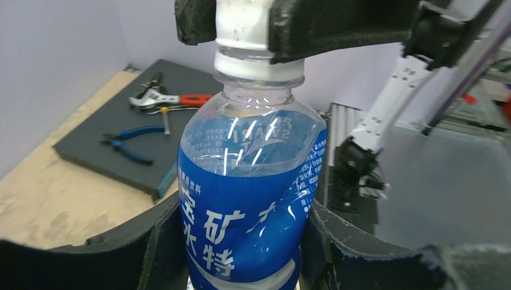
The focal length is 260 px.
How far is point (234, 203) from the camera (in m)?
0.08
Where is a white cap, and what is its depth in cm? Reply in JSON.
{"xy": [241, 14], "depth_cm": 7.3}
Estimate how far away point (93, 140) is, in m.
0.63
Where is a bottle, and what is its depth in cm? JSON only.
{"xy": [252, 147], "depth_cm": 8.4}
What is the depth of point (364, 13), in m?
0.09
